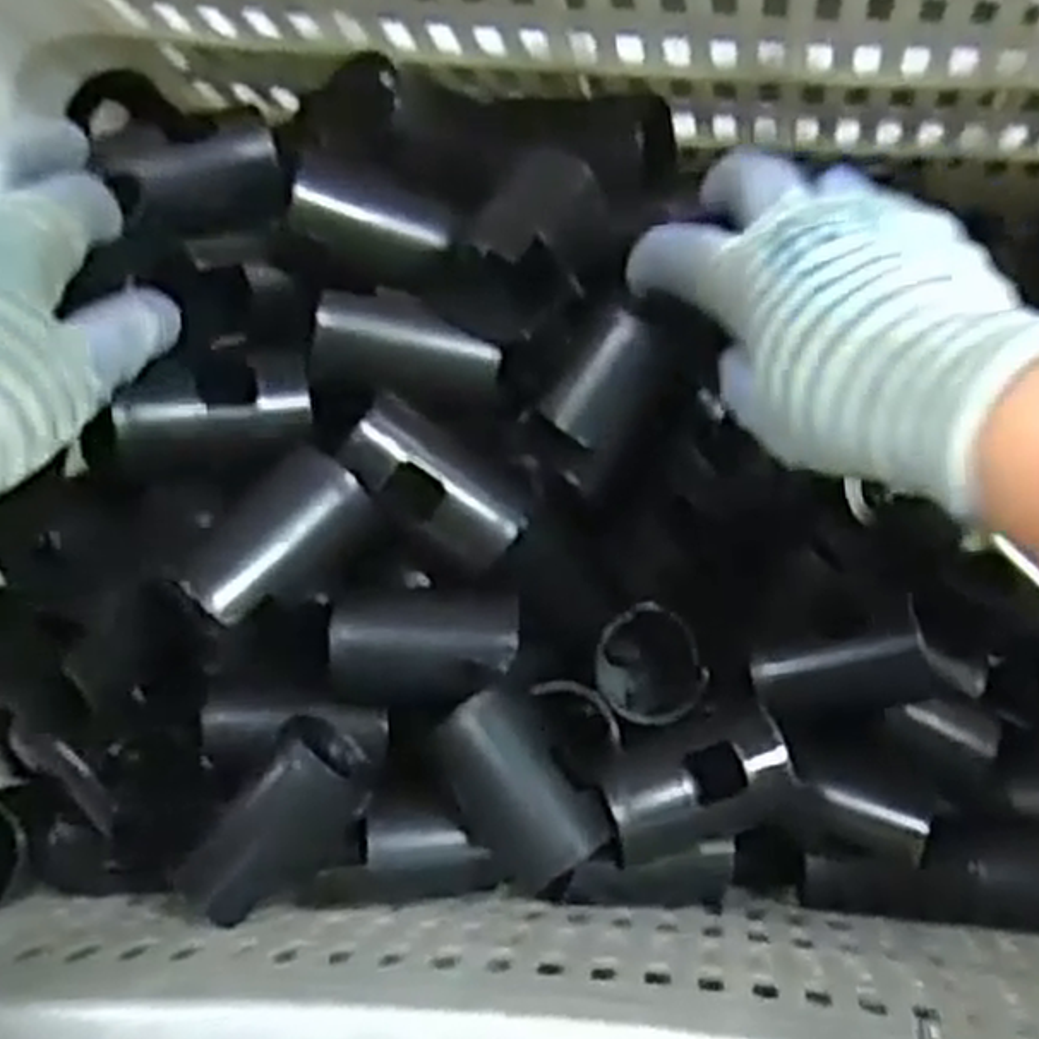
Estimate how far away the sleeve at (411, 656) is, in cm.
46.6
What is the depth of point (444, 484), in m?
0.443
